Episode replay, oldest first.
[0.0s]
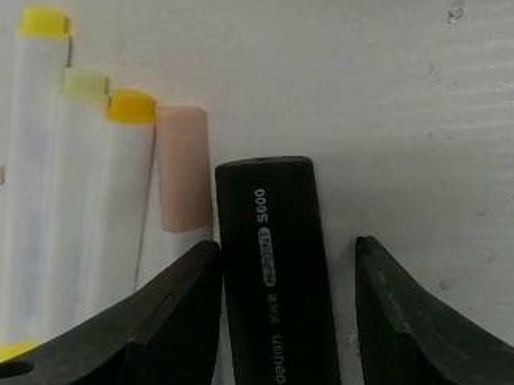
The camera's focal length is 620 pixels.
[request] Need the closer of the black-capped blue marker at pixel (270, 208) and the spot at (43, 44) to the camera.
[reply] the black-capped blue marker at pixel (270, 208)
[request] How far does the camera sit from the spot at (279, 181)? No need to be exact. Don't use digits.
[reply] one hundred thirty-eight millimetres
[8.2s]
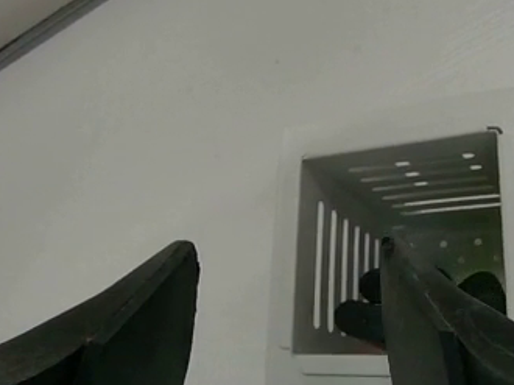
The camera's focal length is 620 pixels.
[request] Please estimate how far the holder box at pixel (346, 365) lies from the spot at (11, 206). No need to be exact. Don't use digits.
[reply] four hundred eight millimetres
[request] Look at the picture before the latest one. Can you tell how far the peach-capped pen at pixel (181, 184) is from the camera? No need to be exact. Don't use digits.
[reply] one hundred fifty-six millimetres
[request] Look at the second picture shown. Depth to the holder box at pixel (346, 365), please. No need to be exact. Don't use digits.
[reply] two hundred three millimetres
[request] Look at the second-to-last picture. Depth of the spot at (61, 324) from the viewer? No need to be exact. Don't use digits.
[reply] one hundred seventy-seven millimetres
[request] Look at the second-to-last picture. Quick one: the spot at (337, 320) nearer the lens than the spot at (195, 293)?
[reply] no
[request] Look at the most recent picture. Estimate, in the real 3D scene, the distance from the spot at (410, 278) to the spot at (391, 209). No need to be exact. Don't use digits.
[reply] one hundred sixty-three millimetres
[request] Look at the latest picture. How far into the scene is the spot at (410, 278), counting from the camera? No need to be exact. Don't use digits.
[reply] one hundred thirteen millimetres
